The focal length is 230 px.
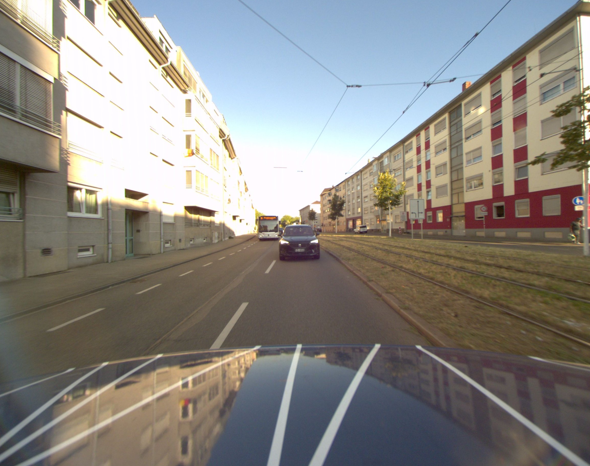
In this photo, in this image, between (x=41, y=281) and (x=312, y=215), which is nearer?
(x=41, y=281)

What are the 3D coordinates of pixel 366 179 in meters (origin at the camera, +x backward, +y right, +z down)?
(-54.30, 16.97, -12.70)

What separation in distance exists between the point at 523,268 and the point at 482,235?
2070cm

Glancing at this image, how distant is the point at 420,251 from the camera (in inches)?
459

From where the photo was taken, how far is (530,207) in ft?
60.9

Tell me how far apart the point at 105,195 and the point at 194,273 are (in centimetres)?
572

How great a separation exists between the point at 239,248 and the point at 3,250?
42.3ft

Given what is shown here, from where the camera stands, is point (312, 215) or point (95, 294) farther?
point (312, 215)

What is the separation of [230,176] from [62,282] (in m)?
27.4

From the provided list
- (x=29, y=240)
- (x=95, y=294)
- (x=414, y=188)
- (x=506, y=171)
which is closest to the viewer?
(x=95, y=294)

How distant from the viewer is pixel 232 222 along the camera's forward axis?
1343 inches

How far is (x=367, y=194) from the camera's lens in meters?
53.7

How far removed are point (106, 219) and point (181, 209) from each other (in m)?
6.66

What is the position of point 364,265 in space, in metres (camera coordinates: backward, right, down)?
(-8.38, 2.53, 1.17)

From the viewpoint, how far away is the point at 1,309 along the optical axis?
16.8 feet

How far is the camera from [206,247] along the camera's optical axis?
1934cm

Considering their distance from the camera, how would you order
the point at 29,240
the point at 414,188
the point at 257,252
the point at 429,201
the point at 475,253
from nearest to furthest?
the point at 29,240 → the point at 475,253 → the point at 257,252 → the point at 429,201 → the point at 414,188

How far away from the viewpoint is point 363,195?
2219 inches

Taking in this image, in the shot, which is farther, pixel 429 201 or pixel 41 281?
pixel 429 201

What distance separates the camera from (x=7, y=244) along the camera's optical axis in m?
7.03

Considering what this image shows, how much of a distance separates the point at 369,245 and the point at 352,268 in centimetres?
729

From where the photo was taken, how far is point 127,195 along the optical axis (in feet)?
42.2

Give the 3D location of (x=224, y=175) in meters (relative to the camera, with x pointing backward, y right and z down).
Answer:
(-27.21, -8.24, -6.77)
